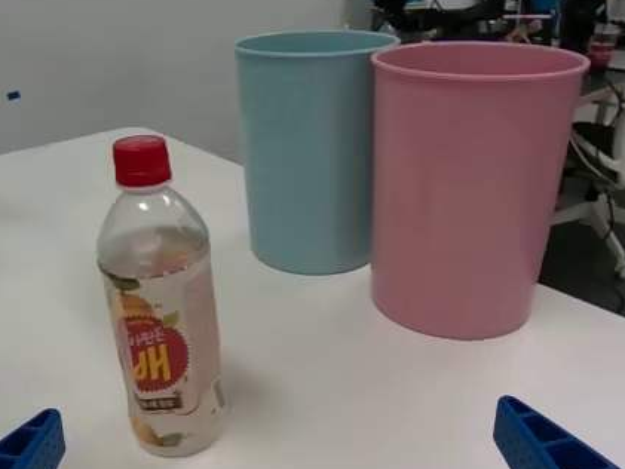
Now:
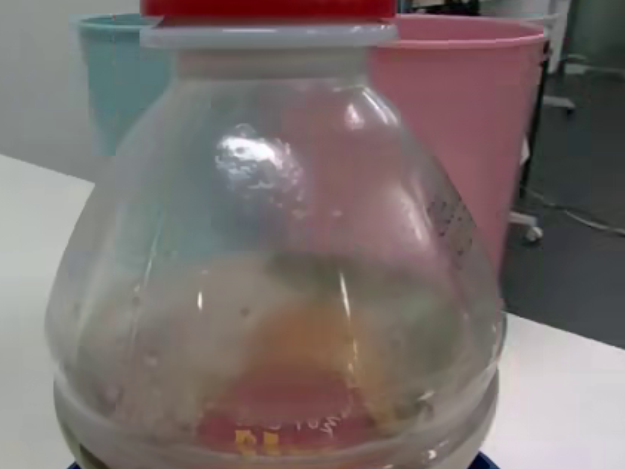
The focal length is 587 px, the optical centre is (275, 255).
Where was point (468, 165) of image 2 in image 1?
[507, 166]
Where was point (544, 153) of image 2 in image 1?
out of view
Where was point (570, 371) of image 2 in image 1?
[599, 341]
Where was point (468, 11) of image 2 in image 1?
[585, 21]
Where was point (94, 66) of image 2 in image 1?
[244, 78]
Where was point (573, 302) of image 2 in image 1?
out of view
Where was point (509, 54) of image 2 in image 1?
[541, 85]
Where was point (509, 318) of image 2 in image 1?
[561, 296]
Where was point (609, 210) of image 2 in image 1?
out of view
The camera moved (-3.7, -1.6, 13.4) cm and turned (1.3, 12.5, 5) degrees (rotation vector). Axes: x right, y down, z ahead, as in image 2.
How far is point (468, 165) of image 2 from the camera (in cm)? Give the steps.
Match in image 1: (507, 166)
Lens distortion: small
Without the rotation = (507, 166) rotated by (-1.3, -12.5, -5) degrees = (361, 171)
Shift in x = 361 - 468 = -107 px
Pixels from centre = 361 - 275 = 86 px
Depth = (focal length × move right - pixels from centre × move ahead) / shift = (587 × (-3.7) - 86 × 13.4) / (-107) = (-2171.9 - 1152.4) / (-107) = -3324.3 / (-107) = 31.1 cm
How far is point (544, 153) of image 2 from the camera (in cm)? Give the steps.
Match in image 1: out of view, so can't triangulate
Estimated depth ≈ 362.5 cm
